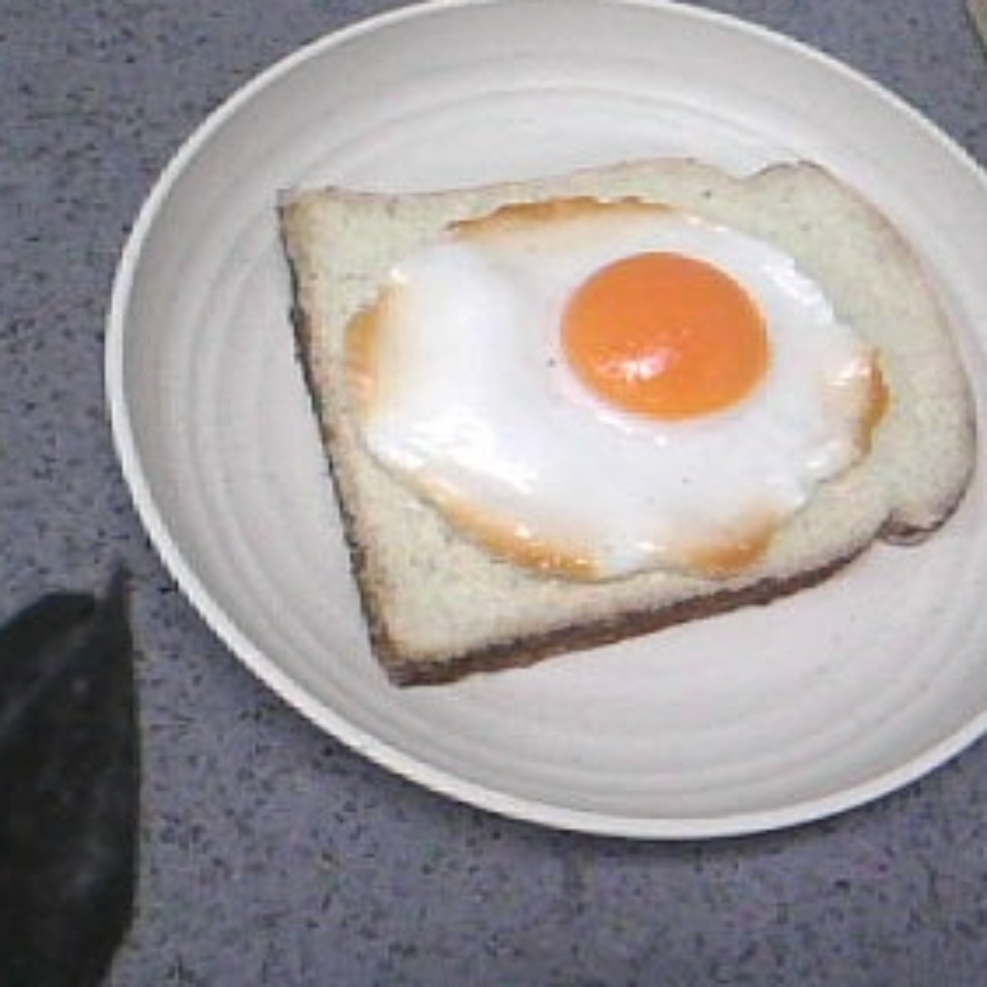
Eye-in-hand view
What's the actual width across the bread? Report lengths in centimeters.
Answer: 13.4 centimeters
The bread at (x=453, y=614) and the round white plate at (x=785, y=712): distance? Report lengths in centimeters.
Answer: 6.6 centimeters
